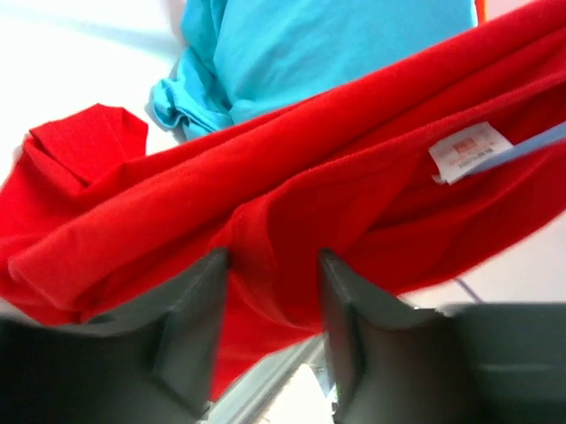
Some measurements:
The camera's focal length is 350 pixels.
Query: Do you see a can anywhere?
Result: no
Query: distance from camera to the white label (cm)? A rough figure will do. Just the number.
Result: 16
